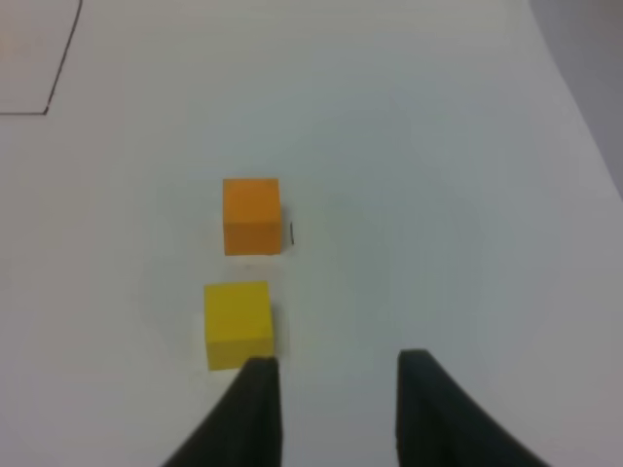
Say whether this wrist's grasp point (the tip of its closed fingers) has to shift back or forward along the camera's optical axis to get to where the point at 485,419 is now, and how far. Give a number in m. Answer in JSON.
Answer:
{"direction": "back", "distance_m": 0.032}

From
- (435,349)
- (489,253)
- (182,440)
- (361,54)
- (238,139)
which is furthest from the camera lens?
(361,54)

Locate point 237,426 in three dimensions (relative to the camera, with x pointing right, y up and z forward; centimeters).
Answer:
(-1.1, -2.8, 8.9)

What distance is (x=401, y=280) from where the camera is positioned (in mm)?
417

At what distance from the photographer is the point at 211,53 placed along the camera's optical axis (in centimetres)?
56.1

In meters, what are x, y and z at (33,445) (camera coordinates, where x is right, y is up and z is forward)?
(-0.153, -0.115, 0.329)

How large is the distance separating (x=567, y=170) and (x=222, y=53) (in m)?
0.329

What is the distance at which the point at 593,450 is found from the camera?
34.8 cm

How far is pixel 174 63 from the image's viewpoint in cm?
54.4

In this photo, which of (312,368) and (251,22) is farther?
(251,22)

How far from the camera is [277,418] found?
4.32 inches

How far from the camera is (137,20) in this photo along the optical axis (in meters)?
0.579

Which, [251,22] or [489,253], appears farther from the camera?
[251,22]

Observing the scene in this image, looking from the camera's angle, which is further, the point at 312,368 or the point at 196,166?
the point at 196,166

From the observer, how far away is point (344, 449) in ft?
1.114

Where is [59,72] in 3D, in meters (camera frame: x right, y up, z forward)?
(-0.216, 0.143, 0.514)

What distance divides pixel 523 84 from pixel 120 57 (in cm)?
38.2

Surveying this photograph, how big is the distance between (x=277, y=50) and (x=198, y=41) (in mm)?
77

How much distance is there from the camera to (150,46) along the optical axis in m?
0.556

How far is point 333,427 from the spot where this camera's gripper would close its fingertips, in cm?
24.2

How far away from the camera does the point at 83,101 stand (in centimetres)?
50.0

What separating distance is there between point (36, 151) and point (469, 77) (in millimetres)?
396

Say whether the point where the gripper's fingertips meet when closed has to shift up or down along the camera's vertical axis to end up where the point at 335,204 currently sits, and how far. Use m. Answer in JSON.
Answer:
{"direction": "up", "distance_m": 0.056}

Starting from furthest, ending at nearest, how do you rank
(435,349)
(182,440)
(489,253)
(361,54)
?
1. (361,54)
2. (489,253)
3. (435,349)
4. (182,440)

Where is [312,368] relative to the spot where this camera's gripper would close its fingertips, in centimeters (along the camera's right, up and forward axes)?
(-0.2, -5.2, 25.0)

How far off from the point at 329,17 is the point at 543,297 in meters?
0.372

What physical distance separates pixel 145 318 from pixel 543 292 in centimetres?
27.6
